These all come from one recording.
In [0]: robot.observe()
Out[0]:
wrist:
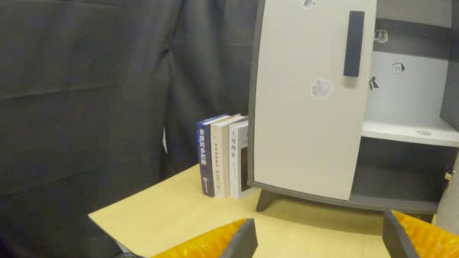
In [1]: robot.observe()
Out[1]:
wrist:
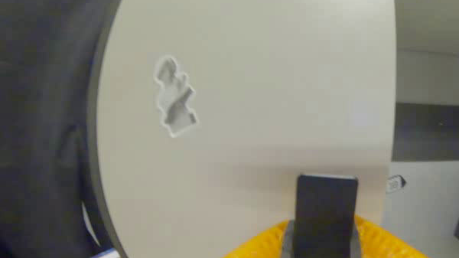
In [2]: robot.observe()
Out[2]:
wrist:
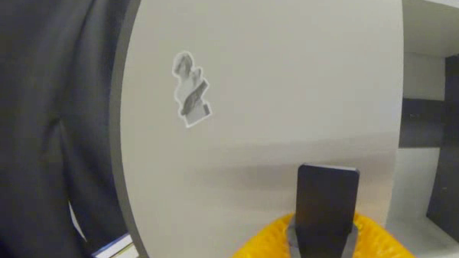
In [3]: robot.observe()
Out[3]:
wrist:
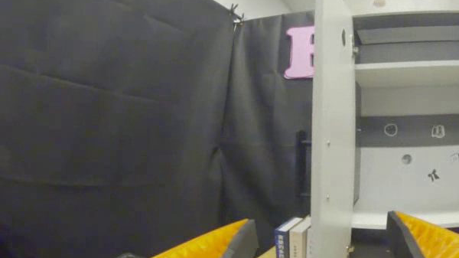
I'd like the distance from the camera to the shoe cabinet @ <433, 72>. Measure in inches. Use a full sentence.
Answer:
The z-distance from the camera to the shoe cabinet @ <433, 72> is 17.6 inches.
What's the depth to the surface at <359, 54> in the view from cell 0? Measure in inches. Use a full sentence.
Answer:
The camera sees the surface at <359, 54> in the view from cell 0 at a depth of 16.1 inches.
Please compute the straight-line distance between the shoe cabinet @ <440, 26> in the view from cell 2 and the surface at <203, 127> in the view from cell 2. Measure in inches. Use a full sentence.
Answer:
The distance separating the shoe cabinet @ <440, 26> in the view from cell 2 and the surface at <203, 127> in the view from cell 2 is roughly 13.8 inches.
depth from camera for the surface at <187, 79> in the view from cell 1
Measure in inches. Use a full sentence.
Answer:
The range from the camera to the surface at <187, 79> in the view from cell 1 is 7.2 inches.
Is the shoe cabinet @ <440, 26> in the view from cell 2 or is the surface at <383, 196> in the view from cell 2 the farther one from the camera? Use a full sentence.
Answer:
Out of the shoe cabinet @ <440, 26> in the view from cell 2 and the surface at <383, 196> in the view from cell 2, the one further from the camera is the shoe cabinet @ <440, 26> in the view from cell 2.
